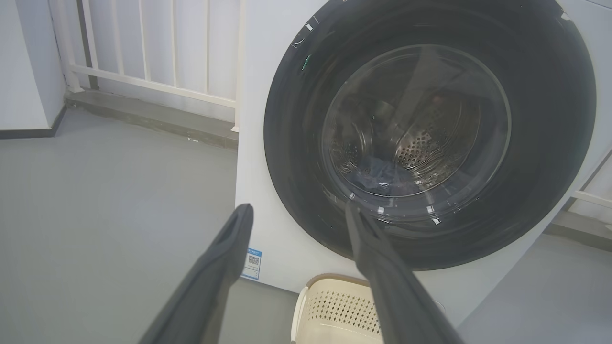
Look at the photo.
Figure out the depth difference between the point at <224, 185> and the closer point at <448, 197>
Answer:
54.6 cm
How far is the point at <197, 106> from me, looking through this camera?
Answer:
128.3 cm
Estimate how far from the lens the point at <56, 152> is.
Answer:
97.6 cm
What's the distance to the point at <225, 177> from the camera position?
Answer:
101.7 cm
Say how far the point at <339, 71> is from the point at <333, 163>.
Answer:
16.9 cm
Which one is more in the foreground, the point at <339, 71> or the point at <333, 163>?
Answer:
the point at <339, 71>
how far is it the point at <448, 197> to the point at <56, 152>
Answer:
148.3 cm
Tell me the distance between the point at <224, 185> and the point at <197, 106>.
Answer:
57.8 cm
